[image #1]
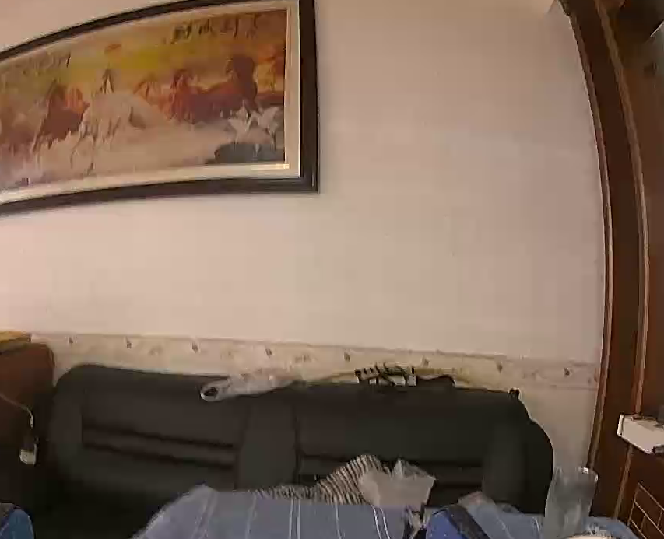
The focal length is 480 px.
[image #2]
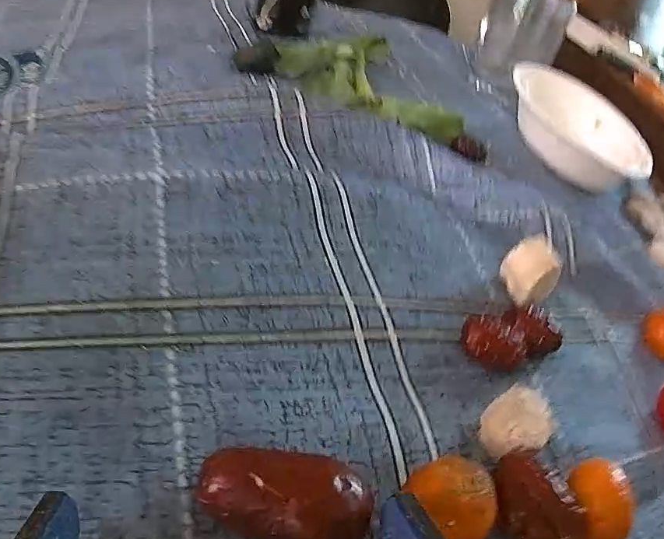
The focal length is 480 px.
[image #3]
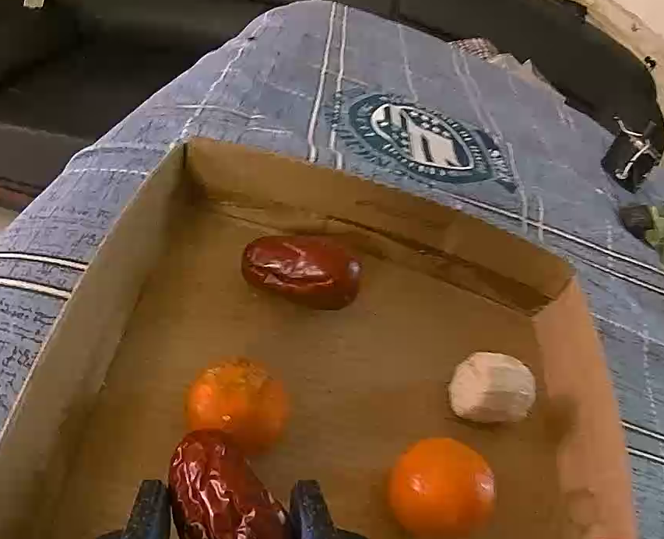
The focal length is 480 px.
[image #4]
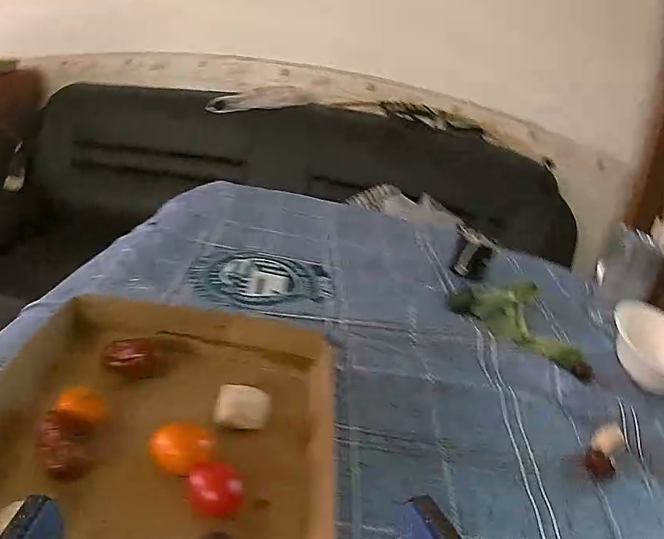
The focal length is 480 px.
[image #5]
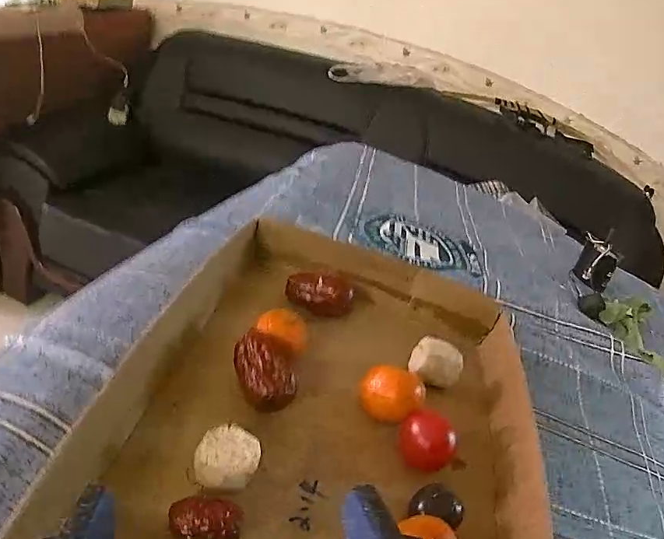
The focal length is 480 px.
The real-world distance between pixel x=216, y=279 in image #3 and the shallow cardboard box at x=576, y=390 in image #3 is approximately 0.17 metres.
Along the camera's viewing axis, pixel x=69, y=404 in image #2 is 0.13 metres out.
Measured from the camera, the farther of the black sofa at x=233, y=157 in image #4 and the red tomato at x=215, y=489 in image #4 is the black sofa.
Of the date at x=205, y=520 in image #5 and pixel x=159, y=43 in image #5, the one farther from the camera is pixel x=159, y=43 in image #5.
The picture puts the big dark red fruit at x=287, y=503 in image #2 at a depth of 0.10 metres.
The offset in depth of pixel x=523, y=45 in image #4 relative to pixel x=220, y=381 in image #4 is 1.14 metres.
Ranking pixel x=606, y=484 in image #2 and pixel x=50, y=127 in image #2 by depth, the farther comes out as pixel x=50, y=127 in image #2.
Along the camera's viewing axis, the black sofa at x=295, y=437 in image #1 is 1.47 metres out.
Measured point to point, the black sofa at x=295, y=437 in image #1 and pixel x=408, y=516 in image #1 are 0.84 metres apart.
